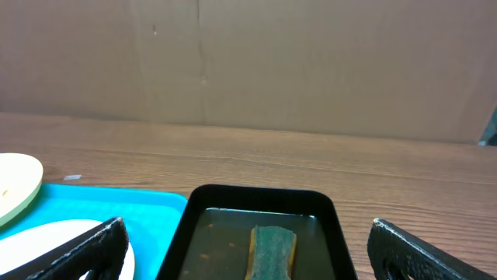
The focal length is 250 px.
Operator: For alignment with the white plate at 54,233, how much vertical motion in the tool frame does the gripper need, in centimeters?
Robot: 15.4 cm down
Operator: Which direction along each gripper axis, and how far, to get the fingertips on the sponge at 273,240, in centimeters?
Robot: 2.9 cm to the right, 14.6 cm down, 13.5 cm forward
Operator: Euclidean distance, fingertips → the wet turquoise tray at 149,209, in centimeters?
Robot: 30.7 cm
